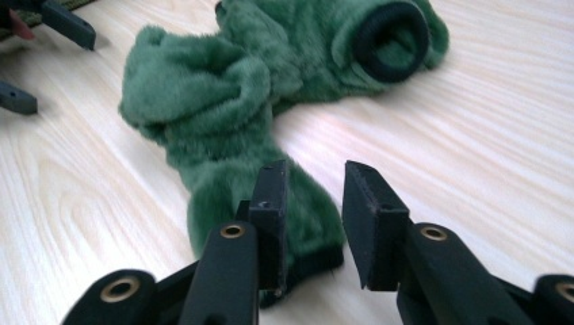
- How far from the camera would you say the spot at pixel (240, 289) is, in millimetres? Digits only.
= 54
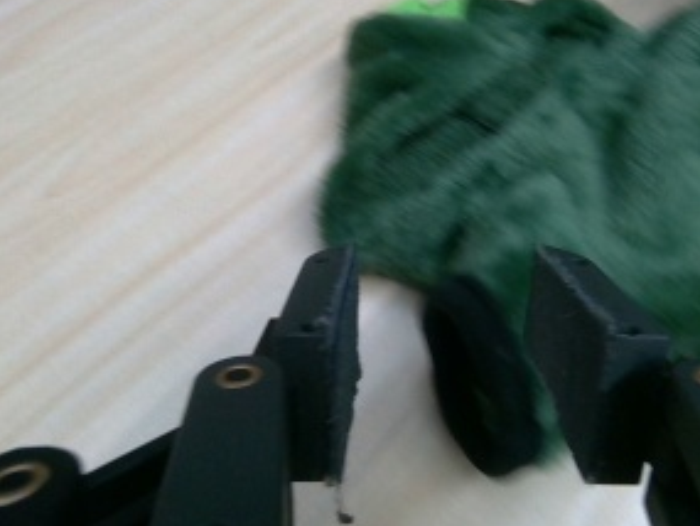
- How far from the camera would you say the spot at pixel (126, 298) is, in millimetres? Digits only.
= 173
